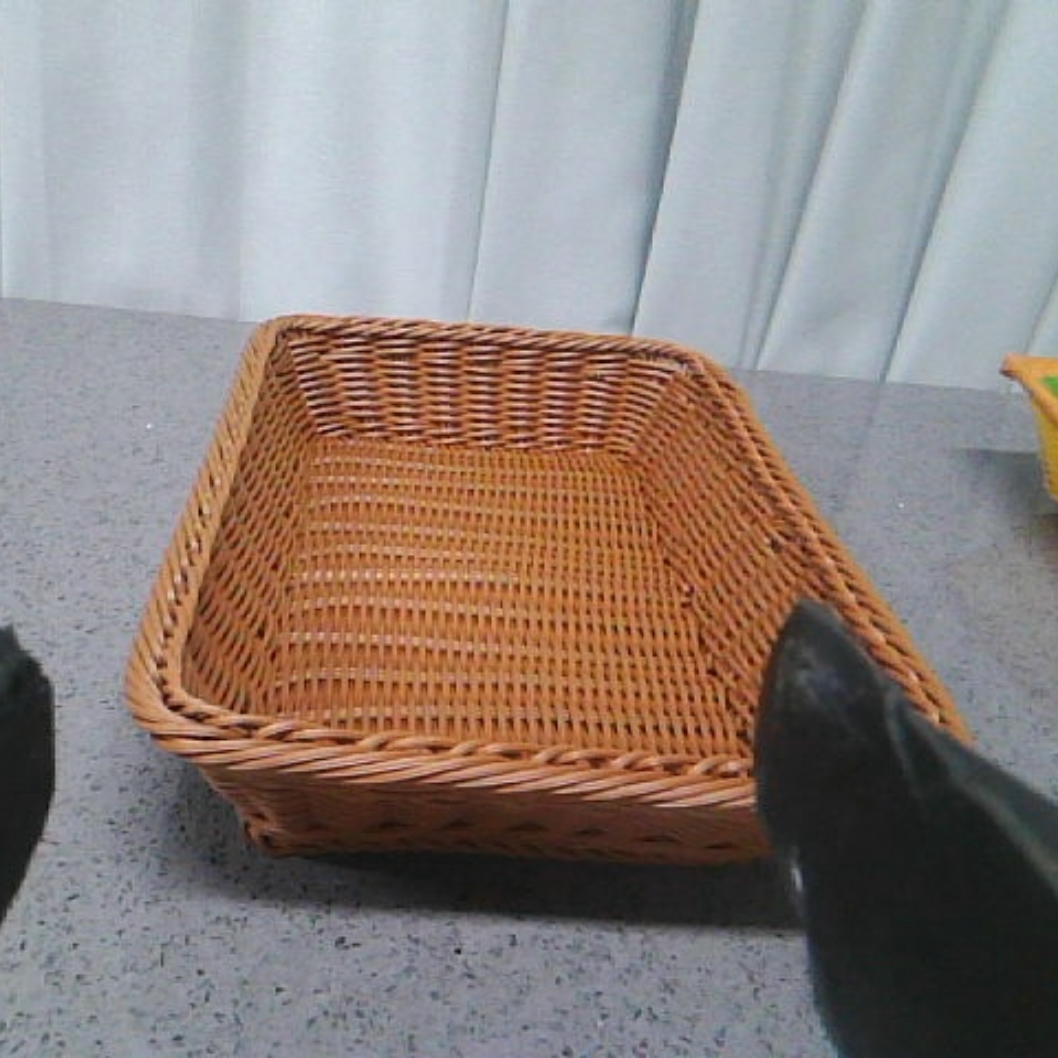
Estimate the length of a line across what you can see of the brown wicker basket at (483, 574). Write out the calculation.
Physical size ≈ 24.4 cm
Edge pixels: (157, 581), (880, 600)
Apparent size = √((880 − 157)² + (600 − 581)²) = 723 px
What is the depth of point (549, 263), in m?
0.734
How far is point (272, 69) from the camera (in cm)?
67.5
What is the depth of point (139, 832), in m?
0.333
